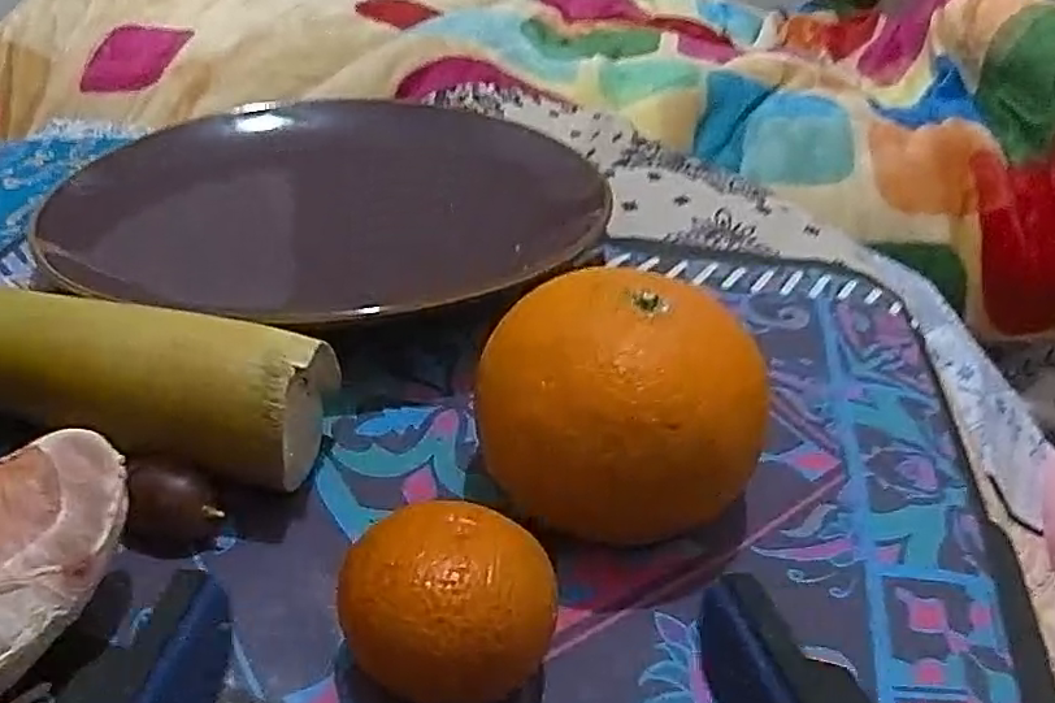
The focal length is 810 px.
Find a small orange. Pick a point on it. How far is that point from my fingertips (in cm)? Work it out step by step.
Where the fingertips would meet: at (466, 610), depth ≈ 12.9 cm
Small orange: at (443, 591), depth ≈ 11.6 cm
Forward = object depth - fingertip depth = 11.6 - 12.9 = -1.3 cm
Right of the fingertips ≈ -0.4 cm
Down from the fingertips ≈ -0.7 cm
Total distance = √(forward² + right² + down²) = √((-1.3)² + (-0.4)² + (-0.7)²) = 1.5 cm
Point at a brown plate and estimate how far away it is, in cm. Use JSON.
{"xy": [313, 209], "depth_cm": 27.3}
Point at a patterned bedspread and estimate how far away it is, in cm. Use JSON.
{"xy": [1050, 157], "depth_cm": 46.0}
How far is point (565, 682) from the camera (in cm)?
13.4
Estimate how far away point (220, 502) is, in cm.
15.9
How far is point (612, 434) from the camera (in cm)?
14.0
